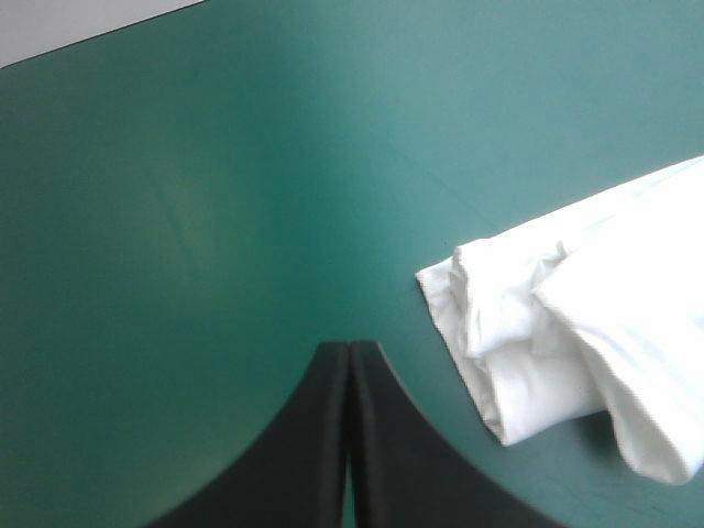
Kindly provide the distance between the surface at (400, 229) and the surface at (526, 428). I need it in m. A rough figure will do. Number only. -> 0.16
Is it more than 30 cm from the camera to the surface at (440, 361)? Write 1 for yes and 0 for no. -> 1
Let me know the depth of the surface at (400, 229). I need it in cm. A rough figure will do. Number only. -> 41
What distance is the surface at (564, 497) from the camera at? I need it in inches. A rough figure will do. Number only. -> 13
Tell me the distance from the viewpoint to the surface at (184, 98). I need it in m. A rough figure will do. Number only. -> 0.48
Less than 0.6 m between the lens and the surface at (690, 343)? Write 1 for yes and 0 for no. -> 1
